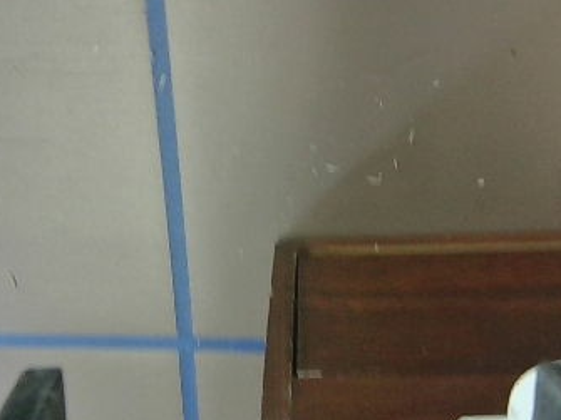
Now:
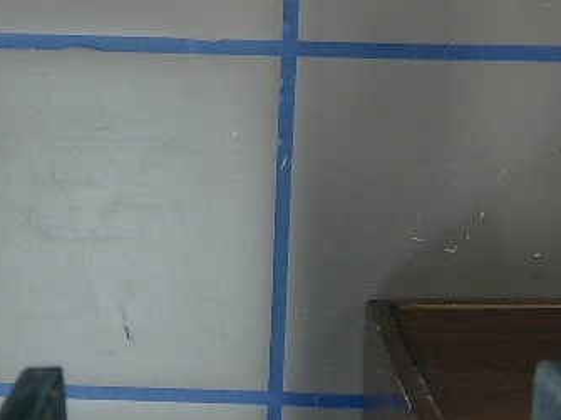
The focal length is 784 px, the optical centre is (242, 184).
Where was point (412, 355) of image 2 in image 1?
[294, 335]
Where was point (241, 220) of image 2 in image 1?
[120, 151]
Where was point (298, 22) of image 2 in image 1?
out of view
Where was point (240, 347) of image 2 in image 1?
[138, 289]
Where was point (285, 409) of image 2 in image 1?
[198, 353]
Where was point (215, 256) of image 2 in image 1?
[95, 194]
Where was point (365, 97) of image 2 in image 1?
out of view
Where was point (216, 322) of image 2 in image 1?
[108, 264]
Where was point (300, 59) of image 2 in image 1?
out of view
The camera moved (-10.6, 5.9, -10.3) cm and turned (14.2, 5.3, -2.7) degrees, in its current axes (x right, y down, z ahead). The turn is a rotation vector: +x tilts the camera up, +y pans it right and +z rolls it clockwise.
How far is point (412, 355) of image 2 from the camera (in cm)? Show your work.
Same point in image 1: (294, 335)
Lens distortion: small
Without the rotation = (294, 335) rotated by (-14.2, -5.3, 2.7) degrees = (210, 552)
Shift in x = 210 - 412 = -202 px
Pixels from centre = 210 - 242 = -32 px
Depth = (focal length × move right - pixels from centre × move ahead) / shift = (784 × (-10.6) - (-32) × (-10.3)) / (-202) = (-8310.4 - 329.6) / (-202) = -8640 / (-202) = 42.8 cm
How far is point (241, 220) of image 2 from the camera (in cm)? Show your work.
Same point in image 1: (120, 151)
Lens distortion: small
Without the rotation = (120, 151) rotated by (-14.2, -5.3, 2.7) degrees = (38, 341)
Shift in x = 38 - 241 = -203 px
Pixels from centre = 38 - 242 = -204 px
Depth = (focal length × move right - pixels from centre × move ahead) / shift = (784 × (-10.6) - (-204) × (-10.3)) / (-203) = (-8310.4 - 2101.2) / (-203) = -10411.6 / (-203) = 51.3 cm
